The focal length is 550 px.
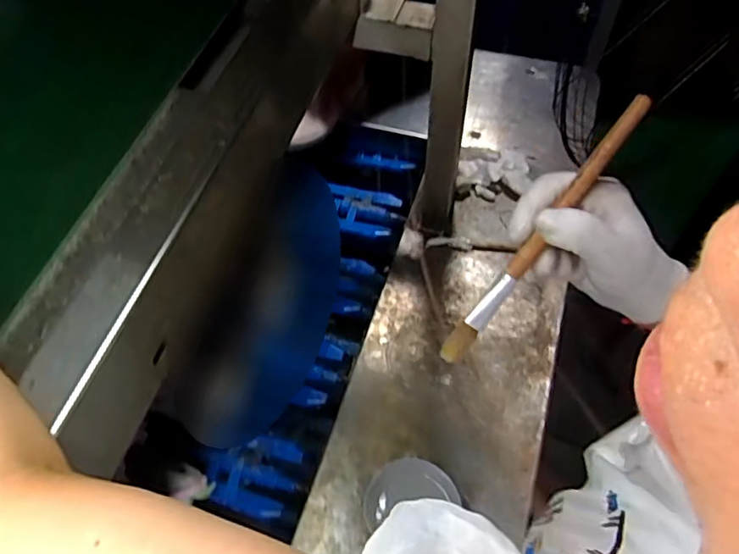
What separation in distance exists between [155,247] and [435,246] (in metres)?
0.51

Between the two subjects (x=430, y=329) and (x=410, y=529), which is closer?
(x=410, y=529)

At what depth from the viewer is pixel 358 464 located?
0.64m

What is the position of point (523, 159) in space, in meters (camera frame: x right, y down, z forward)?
(0.238, -0.181, 0.856)

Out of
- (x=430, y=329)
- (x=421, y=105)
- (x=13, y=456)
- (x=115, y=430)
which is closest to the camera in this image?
(x=13, y=456)

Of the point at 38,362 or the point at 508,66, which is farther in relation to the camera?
the point at 508,66

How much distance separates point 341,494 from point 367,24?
1.695 feet

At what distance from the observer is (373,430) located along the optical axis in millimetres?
655

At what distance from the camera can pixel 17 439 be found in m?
0.22

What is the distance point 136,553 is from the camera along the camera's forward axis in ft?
0.58

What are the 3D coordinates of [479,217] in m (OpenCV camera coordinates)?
(0.161, -0.088, 0.812)

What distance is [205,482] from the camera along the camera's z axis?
2.190 ft

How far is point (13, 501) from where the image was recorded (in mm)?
188

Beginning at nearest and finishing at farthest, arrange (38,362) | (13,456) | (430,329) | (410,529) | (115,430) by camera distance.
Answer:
(410,529), (13,456), (38,362), (115,430), (430,329)

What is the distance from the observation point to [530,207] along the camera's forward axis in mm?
334

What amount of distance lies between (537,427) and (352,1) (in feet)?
1.69

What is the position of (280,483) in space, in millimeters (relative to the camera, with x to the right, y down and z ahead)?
(-109, 251, 673)

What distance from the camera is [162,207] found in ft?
1.17

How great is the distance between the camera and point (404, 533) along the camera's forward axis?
0.529ft

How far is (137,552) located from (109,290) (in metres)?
0.19

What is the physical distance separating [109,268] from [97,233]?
1.32 inches

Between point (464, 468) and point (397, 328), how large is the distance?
0.19 meters

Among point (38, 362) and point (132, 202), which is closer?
point (38, 362)
